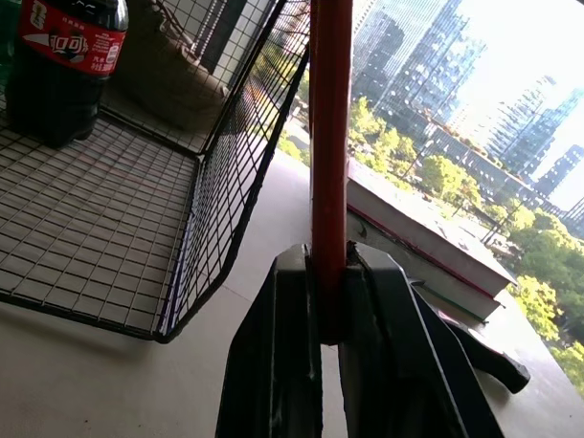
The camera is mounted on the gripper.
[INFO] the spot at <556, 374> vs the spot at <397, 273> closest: spot at <397, 273>
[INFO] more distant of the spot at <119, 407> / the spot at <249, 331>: spot at <119, 407>
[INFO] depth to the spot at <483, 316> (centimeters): 46.5
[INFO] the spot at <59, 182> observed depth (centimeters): 24.3
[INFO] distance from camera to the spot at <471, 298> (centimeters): 46.1
